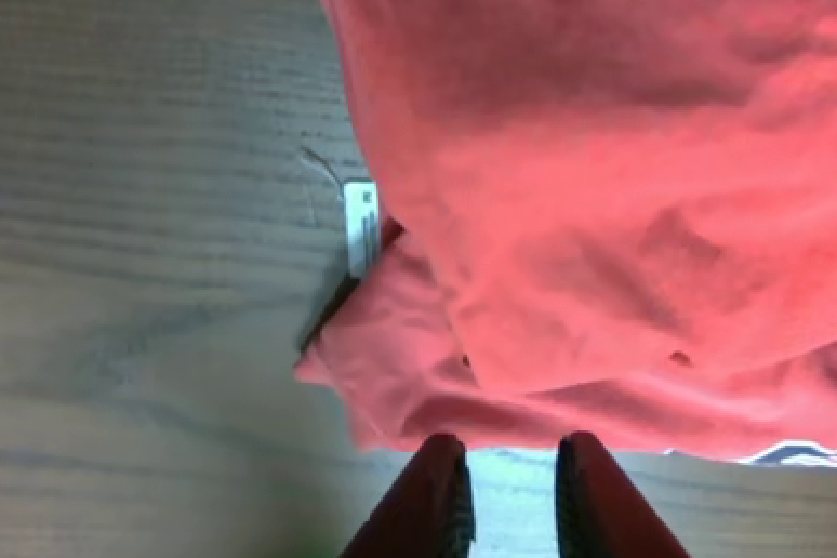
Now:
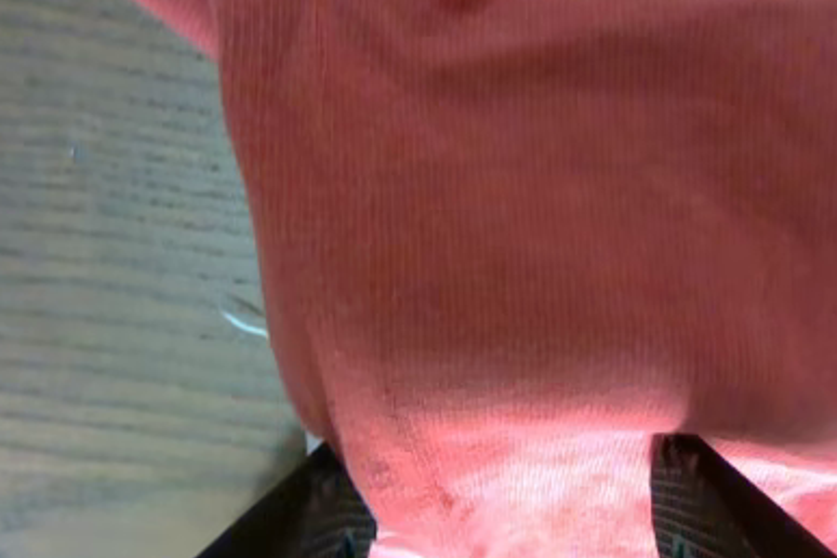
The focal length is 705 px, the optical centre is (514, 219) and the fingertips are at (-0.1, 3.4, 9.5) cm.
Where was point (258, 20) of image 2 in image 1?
out of view
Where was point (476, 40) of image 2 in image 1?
out of view
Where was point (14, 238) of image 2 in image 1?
[158, 112]
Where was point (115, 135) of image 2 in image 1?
[229, 32]
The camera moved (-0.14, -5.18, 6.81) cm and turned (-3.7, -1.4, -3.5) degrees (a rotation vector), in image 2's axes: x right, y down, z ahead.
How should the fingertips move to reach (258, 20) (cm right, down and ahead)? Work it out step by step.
Same point in image 1: out of view, so can't triangulate
Estimated depth ≈ 8.5 cm
Right of the camera = (x − centre x) × depth ÷ focal length = (258 − 514) × 8.5 ÷ 705 = -3.1 cm
Down from the camera = (y − centre y) × depth ÷ focal length = (20 − 219) × 8.5 ÷ 705 = -2.4 cm
From the fingertips = (right, down, depth) − fingertips = (-3.1, -2.4, 8.5) − (-0.1, 3.4, 9.5) = (-3.0, -5.8, -1.0) cm
Between the fingers? no
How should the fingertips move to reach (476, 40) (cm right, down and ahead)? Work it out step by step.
Same point in image 1: out of view, so can't triangulate
Estimated depth ≈ 8.9 cm
Right of the camera = (x − centre x) × depth ÷ focal length = (476 − 514) × 8.9 ÷ 705 = -0.5 cm
Down from the camera = (y − centre y) × depth ÷ focal length = (40 − 219) × 8.9 ÷ 705 = -2.3 cm
From the fingertips = (right, down, depth) − fingertips = (-0.5, -2.3, 8.9) − (-0.1, 3.4, 9.5) = (-0.4, -5.7, -0.6) cm
Between the fingers? no
